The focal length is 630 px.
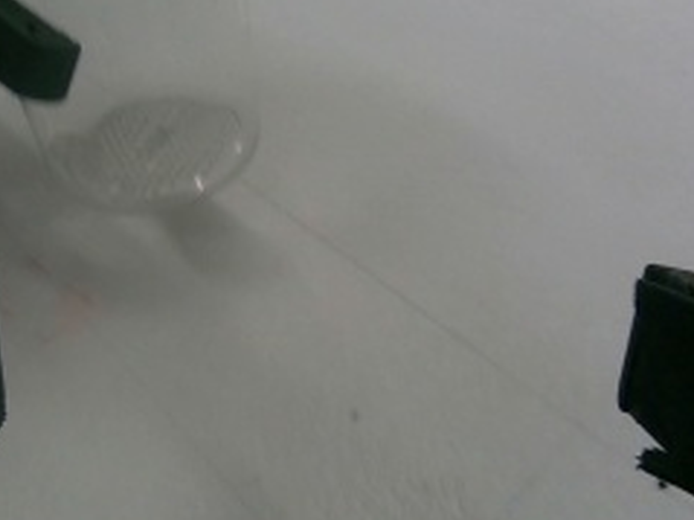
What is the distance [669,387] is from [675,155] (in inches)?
9.36

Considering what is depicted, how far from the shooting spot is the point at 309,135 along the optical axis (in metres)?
0.305

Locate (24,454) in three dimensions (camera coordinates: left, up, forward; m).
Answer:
(0.106, -0.065, 0.196)

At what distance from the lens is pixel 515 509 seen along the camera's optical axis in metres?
0.195

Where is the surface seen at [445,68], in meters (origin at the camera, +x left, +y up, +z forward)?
(-0.050, 0.101, 0.340)

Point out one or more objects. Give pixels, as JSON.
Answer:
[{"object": "glass jar", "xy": [137, 76]}]

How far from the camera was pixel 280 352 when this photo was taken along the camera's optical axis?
0.742ft

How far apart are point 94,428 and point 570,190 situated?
213mm

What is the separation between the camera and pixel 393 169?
0.289 metres

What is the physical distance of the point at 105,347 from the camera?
0.734 ft

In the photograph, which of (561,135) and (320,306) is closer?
(320,306)

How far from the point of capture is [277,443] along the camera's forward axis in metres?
0.204

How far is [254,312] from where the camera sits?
237mm

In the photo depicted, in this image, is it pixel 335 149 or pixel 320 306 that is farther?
pixel 335 149

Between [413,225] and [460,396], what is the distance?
0.078 m

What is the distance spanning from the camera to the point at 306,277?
24.9 cm

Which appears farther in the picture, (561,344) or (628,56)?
(628,56)

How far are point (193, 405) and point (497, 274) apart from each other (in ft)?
0.408
